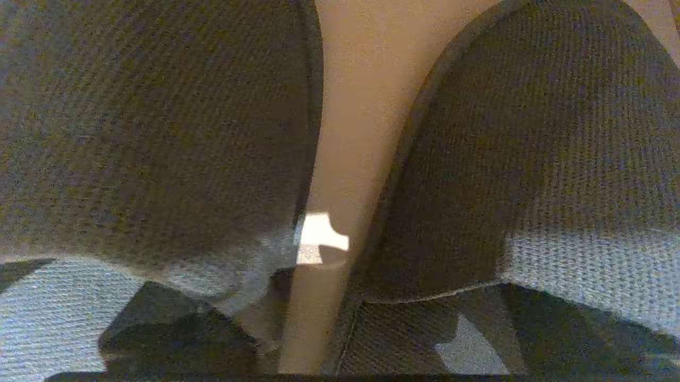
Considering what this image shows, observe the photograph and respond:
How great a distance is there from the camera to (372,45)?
12.0cm

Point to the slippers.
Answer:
(159, 132)

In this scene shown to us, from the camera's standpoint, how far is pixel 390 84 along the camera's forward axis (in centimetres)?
12.3

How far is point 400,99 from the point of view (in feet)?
0.407
